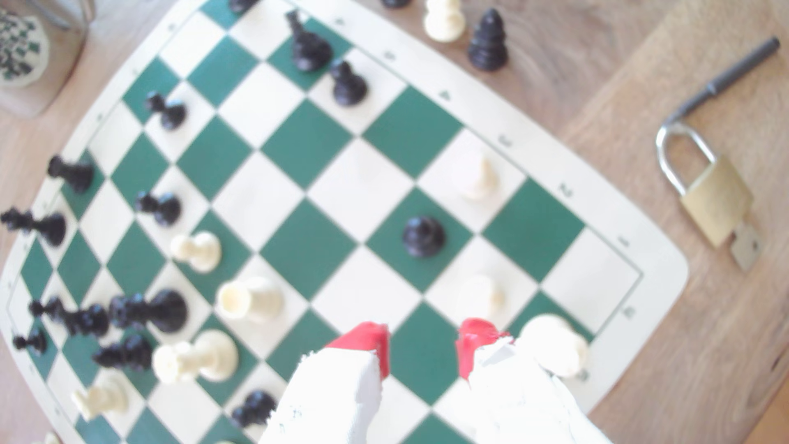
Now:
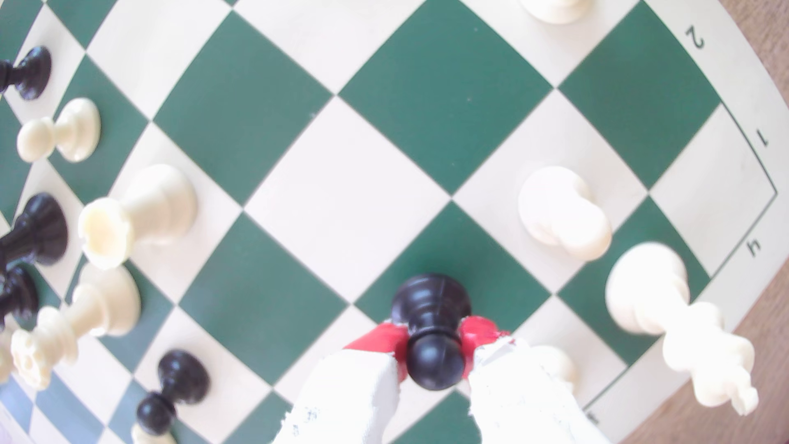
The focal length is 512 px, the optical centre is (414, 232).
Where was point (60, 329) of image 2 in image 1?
[192, 352]
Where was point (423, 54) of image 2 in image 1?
[406, 221]
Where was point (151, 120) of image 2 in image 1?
[256, 252]
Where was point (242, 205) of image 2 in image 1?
[309, 302]
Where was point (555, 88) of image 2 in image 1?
[477, 234]
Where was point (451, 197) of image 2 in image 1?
[423, 296]
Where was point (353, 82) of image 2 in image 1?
[370, 236]
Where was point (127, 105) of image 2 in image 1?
[240, 242]
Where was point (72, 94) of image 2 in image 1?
[201, 229]
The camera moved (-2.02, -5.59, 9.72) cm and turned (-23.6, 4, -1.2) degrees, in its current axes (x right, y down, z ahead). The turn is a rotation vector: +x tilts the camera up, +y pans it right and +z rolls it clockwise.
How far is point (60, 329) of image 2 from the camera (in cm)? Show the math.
In image 1: (192, 352)
Lens distortion: too large to triangulate
Depth by eye: about 9.5 cm
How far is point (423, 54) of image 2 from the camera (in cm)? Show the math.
In image 1: (406, 221)
Lens distortion: too large to triangulate
Depth by eye: about 11.3 cm
